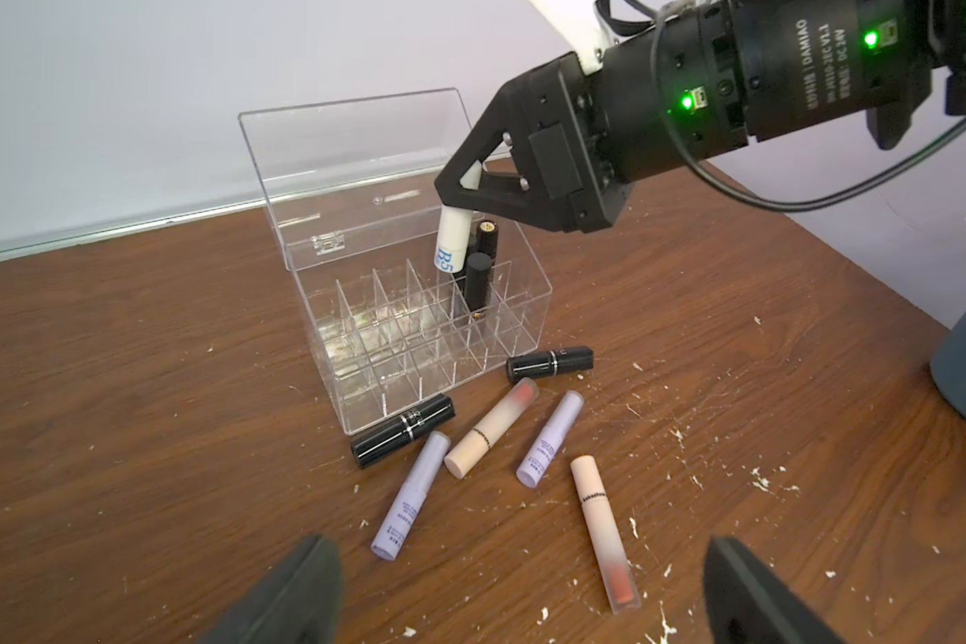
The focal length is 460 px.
Q1. Which of the white tube at pixel (454, 219) or the peach-beige tube at pixel (622, 592) survives longer if the picture is cropped downward from its top?
A1. The peach-beige tube

Q2. Turning the picture a quarter turn clockwise, is the peach-beige tube at pixel (622, 592) then below or above the white tube at pixel (454, 219)?
A2. Below

Q3. If this shot were printed on clear film and looked at from the back, would the white tube at pixel (454, 219) appear on the left or right of the peach-beige tube at pixel (622, 592)?
A3. Right

Q4. With pixel rows counted downward from the top edge, which has the smaller row number, the peach-beige tube at pixel (622, 592) or the white tube at pixel (454, 219)?
A4. The white tube

